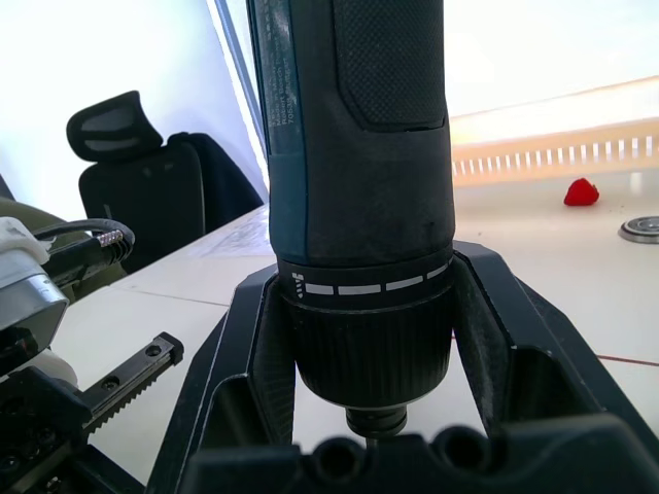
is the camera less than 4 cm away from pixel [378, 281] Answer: No.
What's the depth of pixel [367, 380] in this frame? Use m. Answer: 0.081 m.
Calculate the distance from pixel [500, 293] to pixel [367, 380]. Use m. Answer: 0.031 m.
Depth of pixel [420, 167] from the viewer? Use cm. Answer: 7.1 cm.
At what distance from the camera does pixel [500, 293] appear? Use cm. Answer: 6.9 cm.
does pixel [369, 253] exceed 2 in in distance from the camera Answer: Yes.
